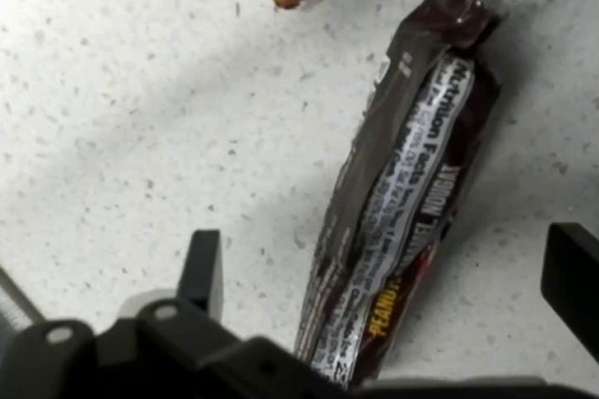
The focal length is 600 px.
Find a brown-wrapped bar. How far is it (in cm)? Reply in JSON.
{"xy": [406, 171], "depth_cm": 14.9}
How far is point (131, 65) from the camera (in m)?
0.181
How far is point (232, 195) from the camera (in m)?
0.193
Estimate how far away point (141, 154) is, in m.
0.193
